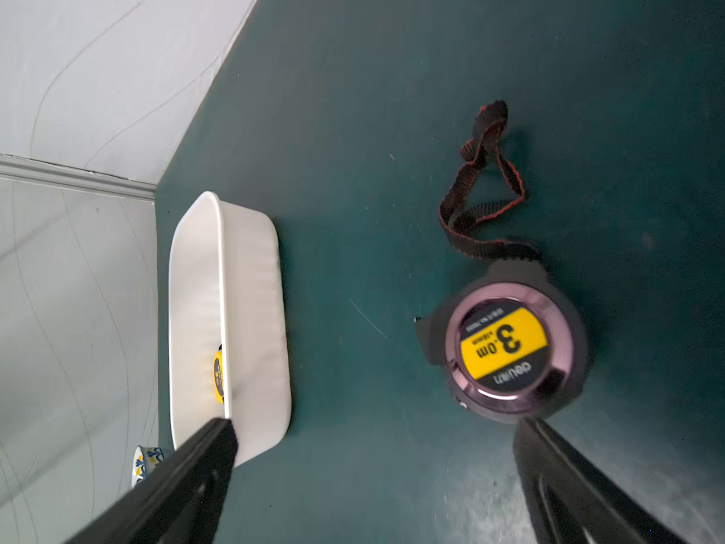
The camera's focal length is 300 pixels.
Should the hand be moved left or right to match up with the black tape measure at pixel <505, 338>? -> Right.
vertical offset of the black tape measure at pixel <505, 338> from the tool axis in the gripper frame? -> 0.6 cm up.
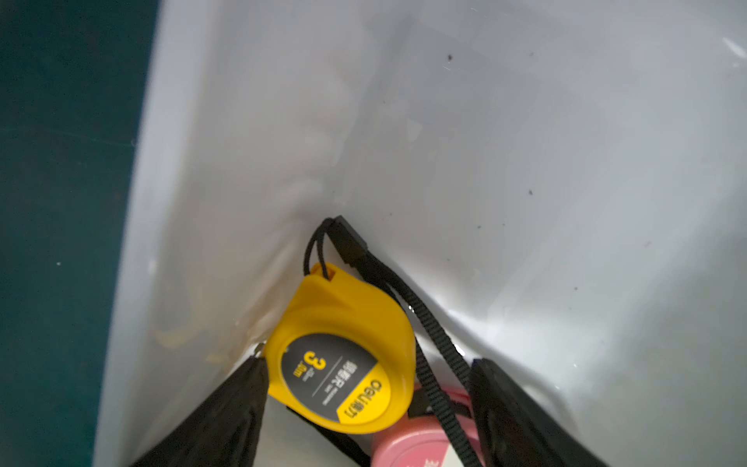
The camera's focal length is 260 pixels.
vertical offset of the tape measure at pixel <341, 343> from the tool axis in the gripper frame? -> 2.0 cm up.
